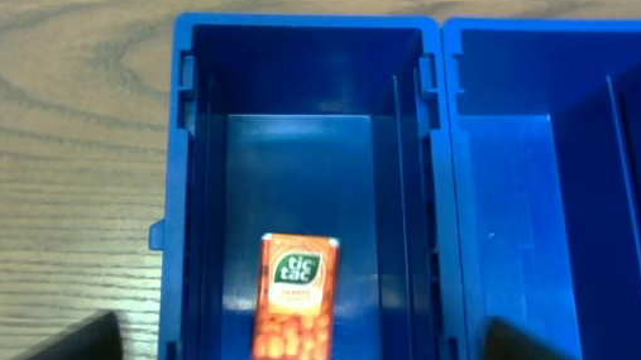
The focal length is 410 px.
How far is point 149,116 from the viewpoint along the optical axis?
0.23 meters

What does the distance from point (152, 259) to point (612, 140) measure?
234 mm

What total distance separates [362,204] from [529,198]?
93 millimetres

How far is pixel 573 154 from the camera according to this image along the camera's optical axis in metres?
0.23

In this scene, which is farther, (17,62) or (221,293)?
(17,62)

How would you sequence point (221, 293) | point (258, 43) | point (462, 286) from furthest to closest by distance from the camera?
point (221, 293) → point (258, 43) → point (462, 286)

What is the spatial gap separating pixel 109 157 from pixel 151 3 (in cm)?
9.9

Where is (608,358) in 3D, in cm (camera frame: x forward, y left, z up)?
(19.9, -13.6, -8.4)

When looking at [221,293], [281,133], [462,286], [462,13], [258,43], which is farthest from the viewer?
[462,13]

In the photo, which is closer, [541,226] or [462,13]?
[541,226]

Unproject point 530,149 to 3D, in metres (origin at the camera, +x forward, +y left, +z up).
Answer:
(0.238, -0.118, 0.017)

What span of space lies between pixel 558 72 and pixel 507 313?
0.12 metres

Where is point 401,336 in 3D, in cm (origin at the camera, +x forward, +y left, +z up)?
(18.0, -3.5, -6.9)

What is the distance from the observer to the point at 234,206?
215 millimetres

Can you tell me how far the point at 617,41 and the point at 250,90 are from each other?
0.514ft

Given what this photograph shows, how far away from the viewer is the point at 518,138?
239 millimetres

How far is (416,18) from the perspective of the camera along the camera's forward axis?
16.3 centimetres

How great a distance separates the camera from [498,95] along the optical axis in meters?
0.22

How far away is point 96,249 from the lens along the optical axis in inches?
8.28

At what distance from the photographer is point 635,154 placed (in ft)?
0.62

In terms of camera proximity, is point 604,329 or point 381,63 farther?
point 604,329

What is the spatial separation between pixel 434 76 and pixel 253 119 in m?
0.11

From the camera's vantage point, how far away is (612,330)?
0.20 meters
